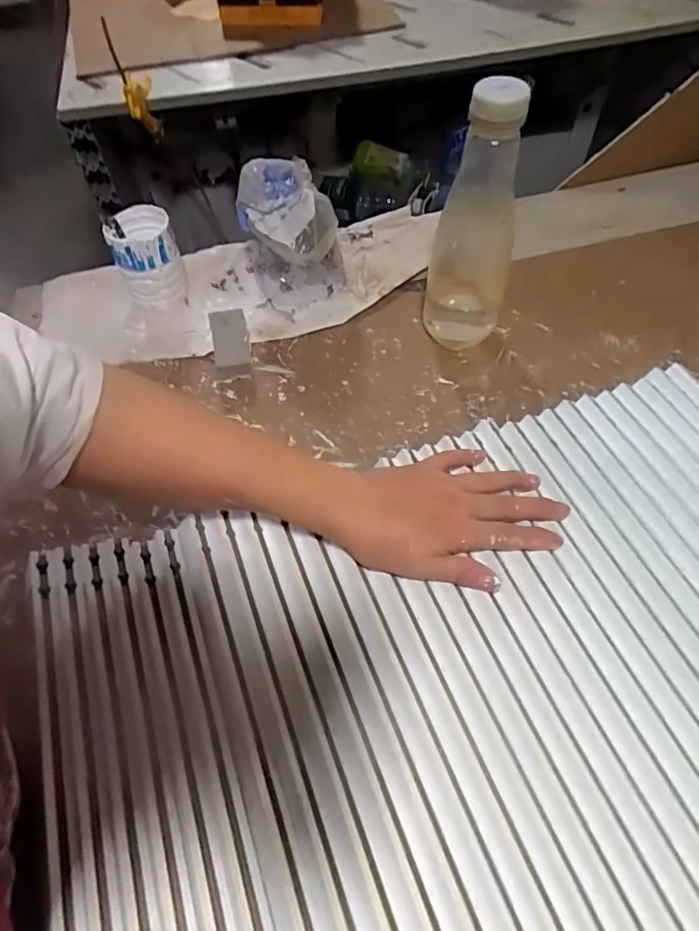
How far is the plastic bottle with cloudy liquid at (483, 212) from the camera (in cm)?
46.5
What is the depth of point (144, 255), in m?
0.540
